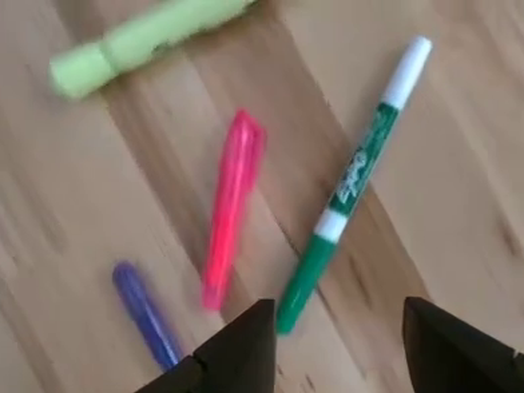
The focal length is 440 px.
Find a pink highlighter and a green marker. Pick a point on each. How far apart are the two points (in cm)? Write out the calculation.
Pink highlighter: pixel (246, 135), depth: about 18.4 cm
Green marker: pixel (365, 159), depth: about 17.9 cm
Offset in the image plane: about 5.1 cm
Depth offset = 18.4 - 17.9 = 0.5 cm
Distance = sqrt(offset in the image plane^2 + depth offset^2) = sqrt(5.1^2 + 0.5^2) = 5.1 cm
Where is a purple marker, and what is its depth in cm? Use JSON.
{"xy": [163, 345], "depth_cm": 19.7}
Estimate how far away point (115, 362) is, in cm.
20.7
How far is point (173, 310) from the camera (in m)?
0.202
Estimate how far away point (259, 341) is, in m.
0.083
